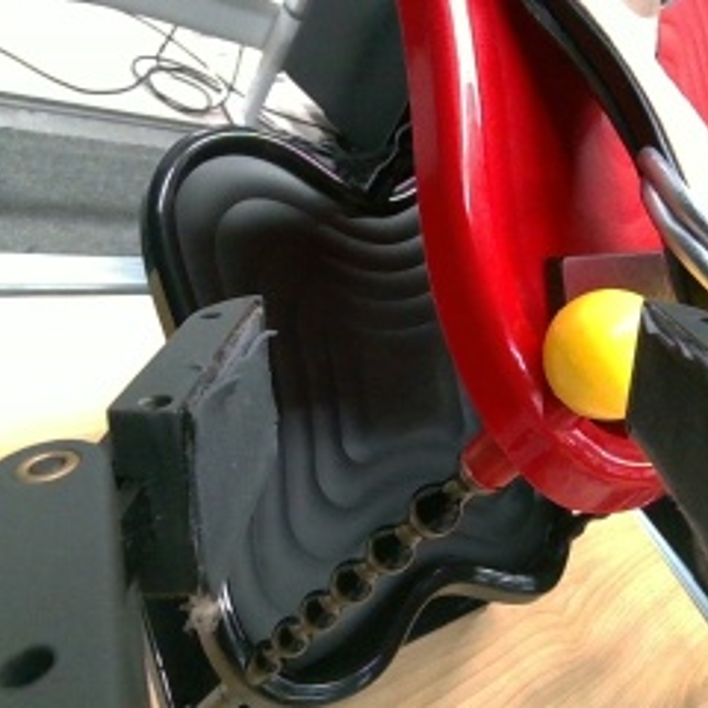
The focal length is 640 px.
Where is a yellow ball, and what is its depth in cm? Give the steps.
Location: (594, 331)
Endpoints: (580, 413), (597, 291)
Span in the image = √((597 - 580)² + (413 - 291)²) = 123 px
Actual span ≈ 3.0 cm
Depth = focal length · actual span / span in the image = 640 · 3.0 / 123 = 15.6 cm
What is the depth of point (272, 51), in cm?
165.8
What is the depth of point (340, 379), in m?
0.380
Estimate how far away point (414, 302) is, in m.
0.425
